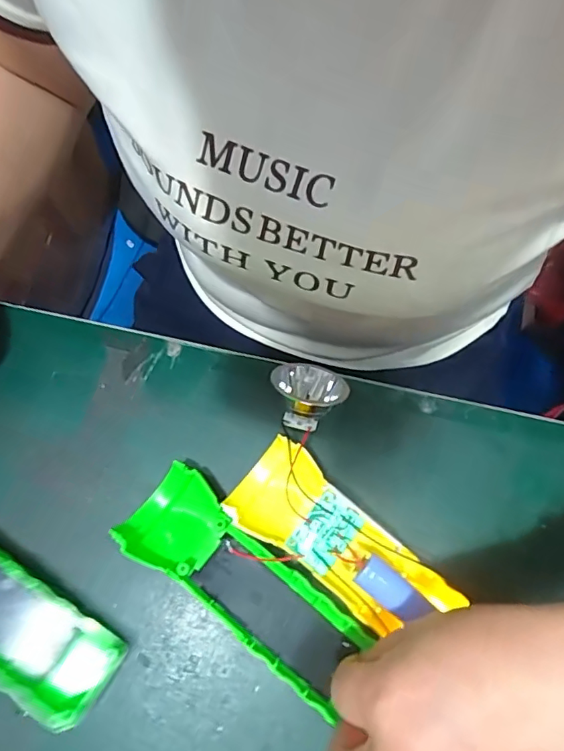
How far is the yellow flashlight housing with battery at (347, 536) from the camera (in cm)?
26.8
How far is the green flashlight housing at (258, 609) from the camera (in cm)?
26.6
